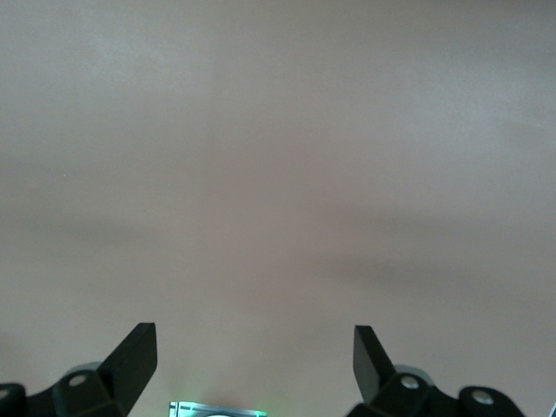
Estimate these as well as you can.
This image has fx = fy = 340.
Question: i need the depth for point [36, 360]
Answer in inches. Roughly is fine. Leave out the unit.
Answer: 25

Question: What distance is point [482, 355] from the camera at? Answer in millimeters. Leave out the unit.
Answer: 644

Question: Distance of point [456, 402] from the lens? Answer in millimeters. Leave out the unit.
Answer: 100

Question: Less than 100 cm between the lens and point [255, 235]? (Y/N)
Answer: Y.

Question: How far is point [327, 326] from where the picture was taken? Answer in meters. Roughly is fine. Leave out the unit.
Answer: 0.62

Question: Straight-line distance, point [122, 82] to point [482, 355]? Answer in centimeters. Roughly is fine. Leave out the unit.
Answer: 80

